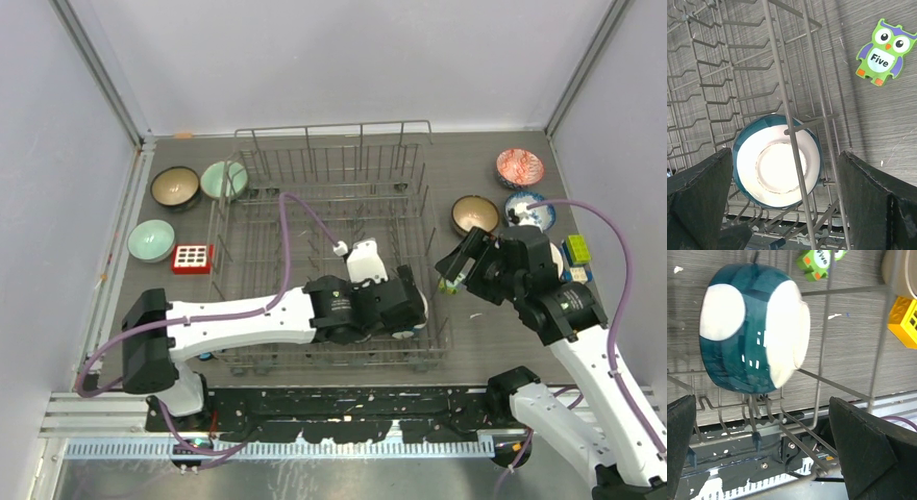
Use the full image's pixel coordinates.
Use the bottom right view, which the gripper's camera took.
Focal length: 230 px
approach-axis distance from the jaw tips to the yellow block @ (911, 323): 9.8 inches.
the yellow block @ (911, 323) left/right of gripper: Right.
